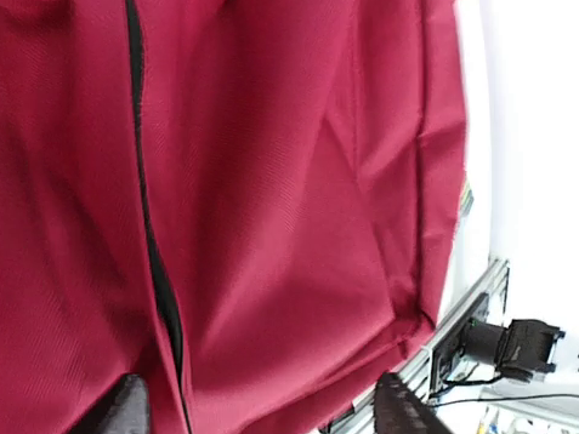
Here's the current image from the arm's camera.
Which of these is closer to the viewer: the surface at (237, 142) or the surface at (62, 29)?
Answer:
surface at (62, 29)
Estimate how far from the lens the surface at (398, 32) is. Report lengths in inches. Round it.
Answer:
8
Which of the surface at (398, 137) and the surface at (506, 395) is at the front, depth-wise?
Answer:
surface at (398, 137)
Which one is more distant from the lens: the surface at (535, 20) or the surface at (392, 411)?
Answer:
surface at (535, 20)
